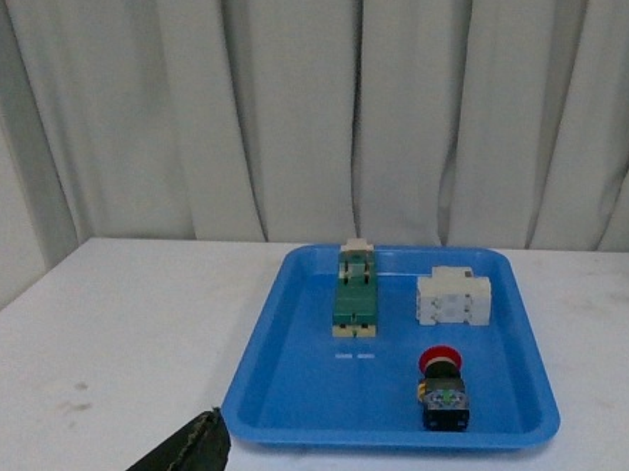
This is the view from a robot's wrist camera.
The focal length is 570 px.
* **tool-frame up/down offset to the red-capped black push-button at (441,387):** 223 millimetres down.
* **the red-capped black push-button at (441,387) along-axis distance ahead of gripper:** 283 millimetres.
